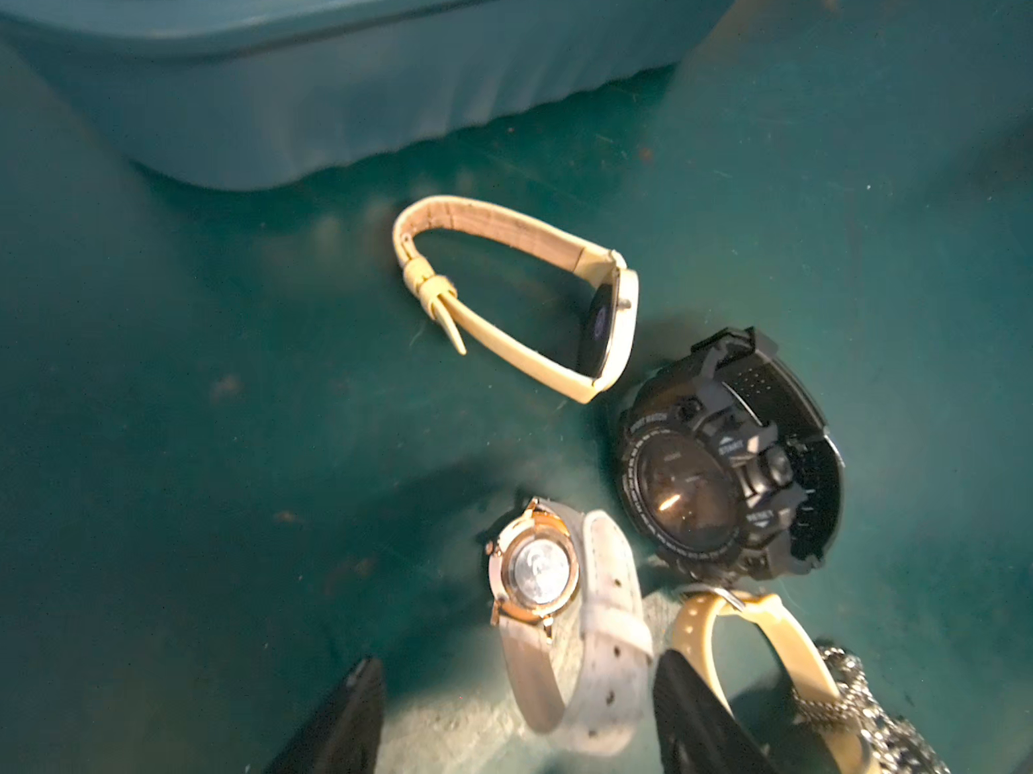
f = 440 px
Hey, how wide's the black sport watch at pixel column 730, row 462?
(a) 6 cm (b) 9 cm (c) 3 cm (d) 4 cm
(a) 6 cm
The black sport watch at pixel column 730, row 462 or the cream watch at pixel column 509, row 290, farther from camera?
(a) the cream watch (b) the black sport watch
(a) the cream watch
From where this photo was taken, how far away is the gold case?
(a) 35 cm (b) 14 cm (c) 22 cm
(b) 14 cm
